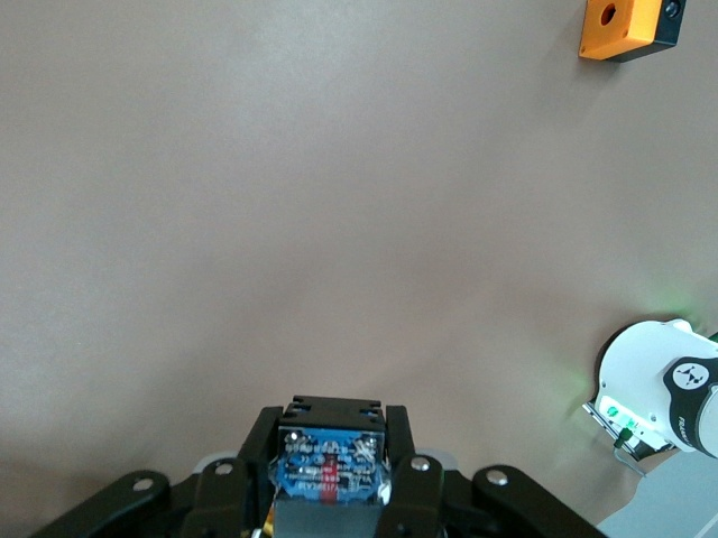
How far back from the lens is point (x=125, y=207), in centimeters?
44.9 cm.

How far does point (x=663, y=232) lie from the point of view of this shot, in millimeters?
612 mm.

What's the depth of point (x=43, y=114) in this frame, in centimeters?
41.4 cm.

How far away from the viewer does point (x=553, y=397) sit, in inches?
24.8 in.

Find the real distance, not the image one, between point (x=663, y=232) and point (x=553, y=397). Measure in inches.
11.1 in.

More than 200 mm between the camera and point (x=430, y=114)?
Yes.

